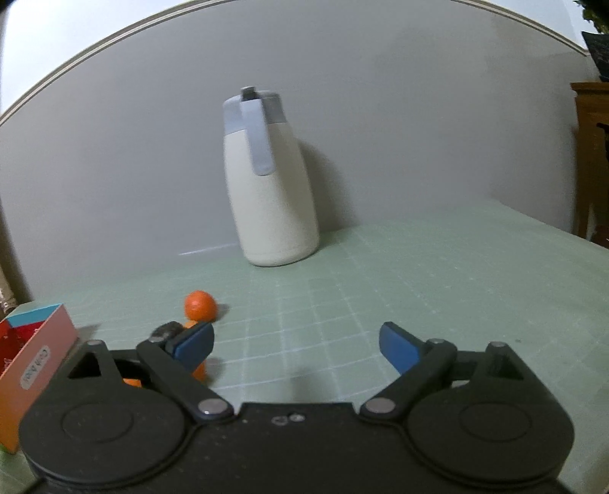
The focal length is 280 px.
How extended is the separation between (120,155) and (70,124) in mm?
186

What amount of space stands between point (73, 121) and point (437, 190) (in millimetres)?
844

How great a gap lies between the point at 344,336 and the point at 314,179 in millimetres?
357

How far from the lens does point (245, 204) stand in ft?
1.350

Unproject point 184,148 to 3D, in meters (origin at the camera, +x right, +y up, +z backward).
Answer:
(-0.220, 0.214, -0.493)

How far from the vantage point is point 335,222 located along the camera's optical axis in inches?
22.08

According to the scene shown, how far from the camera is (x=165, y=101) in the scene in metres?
0.457

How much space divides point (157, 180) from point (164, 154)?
5.5cm

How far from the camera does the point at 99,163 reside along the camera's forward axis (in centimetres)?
48.3

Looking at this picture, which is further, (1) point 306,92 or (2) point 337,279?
(1) point 306,92

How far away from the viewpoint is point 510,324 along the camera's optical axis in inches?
7.92

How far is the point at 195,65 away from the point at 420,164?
0.501 meters

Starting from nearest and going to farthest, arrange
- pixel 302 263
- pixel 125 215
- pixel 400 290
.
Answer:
pixel 400 290, pixel 302 263, pixel 125 215

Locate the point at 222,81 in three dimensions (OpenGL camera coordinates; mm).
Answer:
(-145, 339, -455)

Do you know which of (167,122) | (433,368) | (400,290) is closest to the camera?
(433,368)

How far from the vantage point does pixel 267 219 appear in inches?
16.19

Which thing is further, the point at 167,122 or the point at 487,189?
the point at 487,189

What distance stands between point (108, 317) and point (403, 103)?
2.208 ft

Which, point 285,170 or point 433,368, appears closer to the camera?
point 433,368

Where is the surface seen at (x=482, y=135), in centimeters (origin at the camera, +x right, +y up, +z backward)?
(43.2, 28.7, -51.2)

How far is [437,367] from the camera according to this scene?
7.1 centimetres

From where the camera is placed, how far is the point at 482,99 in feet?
1.584

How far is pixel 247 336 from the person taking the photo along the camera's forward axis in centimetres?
28.3
